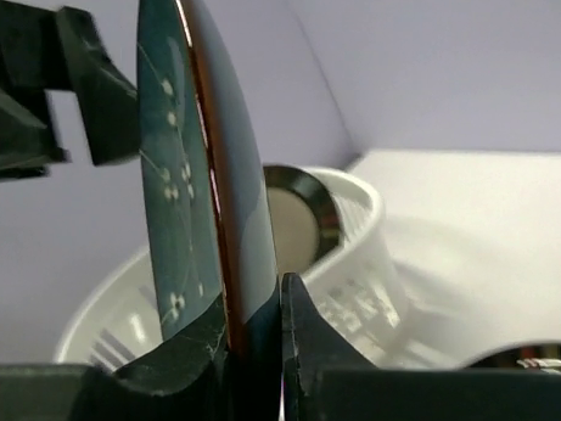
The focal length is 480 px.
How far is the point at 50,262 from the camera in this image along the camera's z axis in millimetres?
736

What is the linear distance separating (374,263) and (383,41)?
465mm

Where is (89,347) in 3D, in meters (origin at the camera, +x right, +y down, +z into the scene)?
(-0.241, 0.173, 0.599)

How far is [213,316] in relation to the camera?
10.3 cm

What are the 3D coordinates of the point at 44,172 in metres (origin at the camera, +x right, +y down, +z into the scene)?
(-0.148, -0.024, 0.301)

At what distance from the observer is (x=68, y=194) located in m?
0.739

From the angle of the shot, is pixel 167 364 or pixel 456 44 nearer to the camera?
pixel 167 364

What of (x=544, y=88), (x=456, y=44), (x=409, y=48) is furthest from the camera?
(x=409, y=48)

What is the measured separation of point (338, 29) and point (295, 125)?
0.198 m

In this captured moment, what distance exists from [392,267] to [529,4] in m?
0.376

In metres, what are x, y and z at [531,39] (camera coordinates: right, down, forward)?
(0.326, -0.222, 0.617)

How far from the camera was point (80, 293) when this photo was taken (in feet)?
2.517

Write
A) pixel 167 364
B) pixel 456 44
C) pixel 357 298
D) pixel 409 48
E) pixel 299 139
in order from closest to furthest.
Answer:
pixel 167 364 → pixel 357 298 → pixel 456 44 → pixel 409 48 → pixel 299 139

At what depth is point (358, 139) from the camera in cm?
101.5

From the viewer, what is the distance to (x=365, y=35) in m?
0.823

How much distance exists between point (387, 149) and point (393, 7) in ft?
0.962

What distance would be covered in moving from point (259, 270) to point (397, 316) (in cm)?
46.8

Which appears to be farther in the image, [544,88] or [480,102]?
[480,102]

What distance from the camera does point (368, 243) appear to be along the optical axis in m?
0.463

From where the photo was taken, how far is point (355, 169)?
956 mm

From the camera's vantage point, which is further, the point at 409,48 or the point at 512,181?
the point at 409,48

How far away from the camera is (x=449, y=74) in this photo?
2.447 feet

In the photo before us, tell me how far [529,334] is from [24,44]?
19.40 inches
